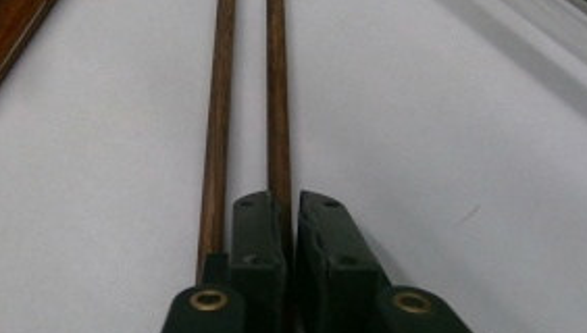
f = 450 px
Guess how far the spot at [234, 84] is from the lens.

12.9 centimeters

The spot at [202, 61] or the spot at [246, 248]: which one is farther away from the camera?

the spot at [202, 61]

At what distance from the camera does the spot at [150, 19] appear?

13.7 centimeters

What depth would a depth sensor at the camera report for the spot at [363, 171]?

12.1 centimeters

